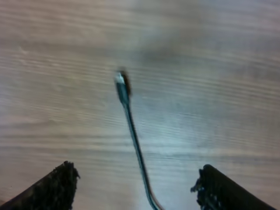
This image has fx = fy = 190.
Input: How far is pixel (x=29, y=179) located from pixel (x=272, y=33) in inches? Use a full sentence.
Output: The estimated distance from pixel (x=272, y=33) to pixel (x=29, y=179) is 13.6 inches.
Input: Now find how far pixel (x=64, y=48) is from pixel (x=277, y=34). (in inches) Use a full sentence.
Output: The actual distance between pixel (x=277, y=34) and pixel (x=64, y=48) is close to 7.1 inches.
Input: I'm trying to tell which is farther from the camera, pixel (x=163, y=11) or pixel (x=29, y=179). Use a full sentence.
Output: Comparing pixel (x=163, y=11) with pixel (x=29, y=179), the object at greater depth is pixel (x=29, y=179).
